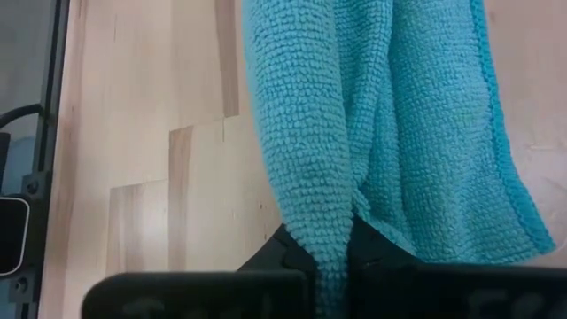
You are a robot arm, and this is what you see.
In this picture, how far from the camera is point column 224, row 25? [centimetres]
14.8 centimetres
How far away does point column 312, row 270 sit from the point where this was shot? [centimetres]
6.0 centimetres
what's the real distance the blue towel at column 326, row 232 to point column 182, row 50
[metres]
0.131 metres
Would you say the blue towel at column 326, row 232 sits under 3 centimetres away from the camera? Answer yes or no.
no
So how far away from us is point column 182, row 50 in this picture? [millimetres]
155 millimetres
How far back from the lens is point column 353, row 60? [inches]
4.5 inches
